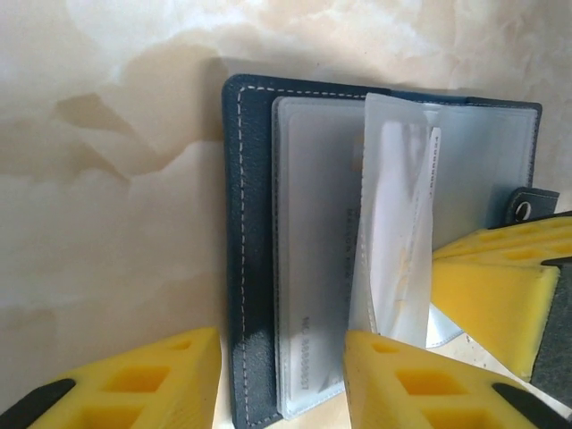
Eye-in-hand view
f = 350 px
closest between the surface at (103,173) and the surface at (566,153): The surface at (103,173).
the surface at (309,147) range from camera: 3.7 inches.
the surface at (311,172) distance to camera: 3.7 inches.
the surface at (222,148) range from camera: 3.7 inches.
